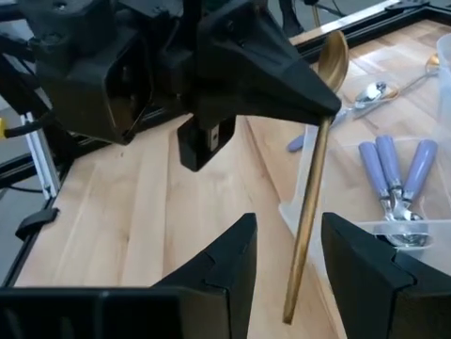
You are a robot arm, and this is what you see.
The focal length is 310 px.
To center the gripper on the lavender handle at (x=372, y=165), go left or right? Right.
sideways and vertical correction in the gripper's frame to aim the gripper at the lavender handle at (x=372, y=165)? 101 mm to the right and 50 mm down.
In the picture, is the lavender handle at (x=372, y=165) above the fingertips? Yes.
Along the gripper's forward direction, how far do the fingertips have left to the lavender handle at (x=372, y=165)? 201 mm.
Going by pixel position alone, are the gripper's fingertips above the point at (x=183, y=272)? Yes.
